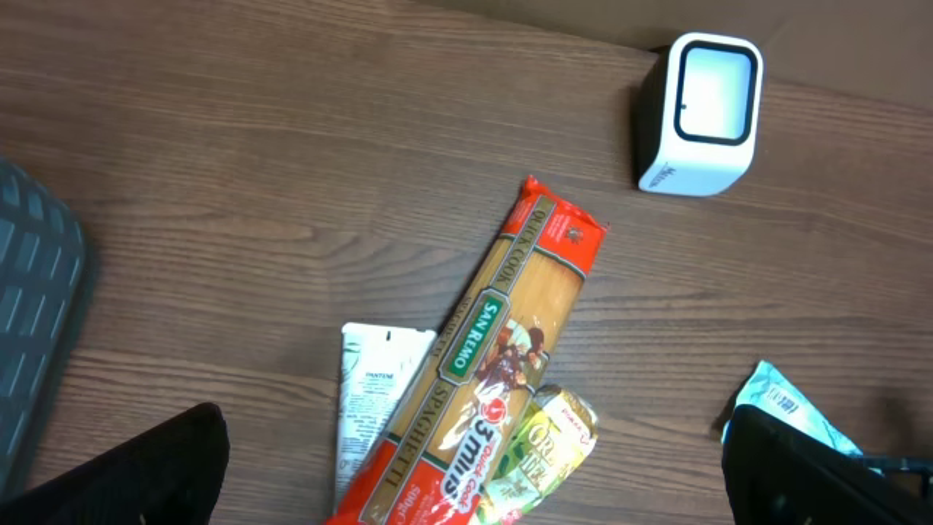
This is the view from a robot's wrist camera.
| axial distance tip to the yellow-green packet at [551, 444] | 7.0 in |
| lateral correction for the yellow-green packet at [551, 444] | right |
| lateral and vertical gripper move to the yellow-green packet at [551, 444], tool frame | right 2.3 in / down 7.7 in |
